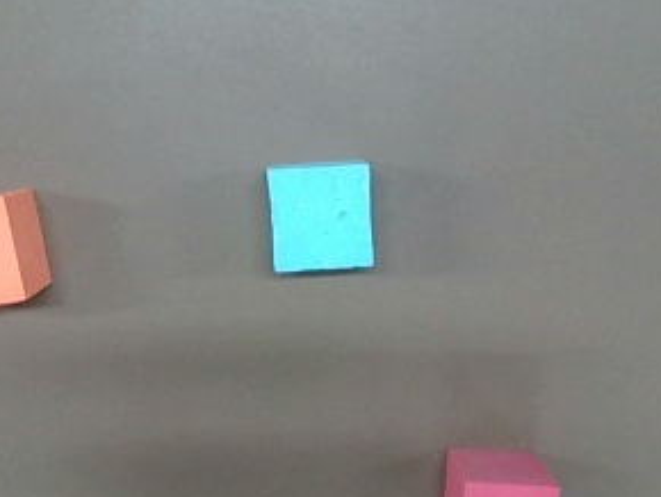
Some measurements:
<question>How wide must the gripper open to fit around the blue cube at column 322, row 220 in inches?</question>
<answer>2.2 inches</answer>
